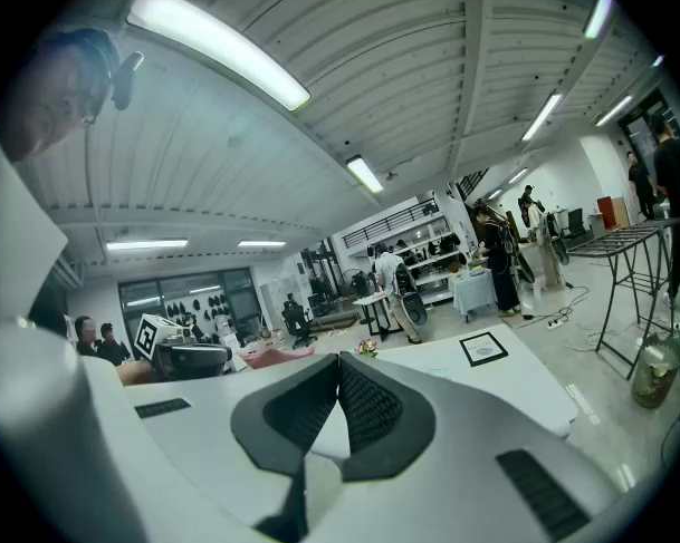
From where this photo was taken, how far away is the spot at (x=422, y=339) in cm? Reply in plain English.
233 cm, roughly.

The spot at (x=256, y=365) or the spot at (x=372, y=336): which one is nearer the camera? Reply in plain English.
The closer one is the spot at (x=256, y=365).

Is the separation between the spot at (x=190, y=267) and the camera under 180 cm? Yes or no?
No

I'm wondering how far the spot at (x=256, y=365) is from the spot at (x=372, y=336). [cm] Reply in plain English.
I get 232 cm.

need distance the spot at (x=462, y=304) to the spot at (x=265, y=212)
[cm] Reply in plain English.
About 377 cm.

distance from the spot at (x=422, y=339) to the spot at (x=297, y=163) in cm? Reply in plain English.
It comes to 315 cm.

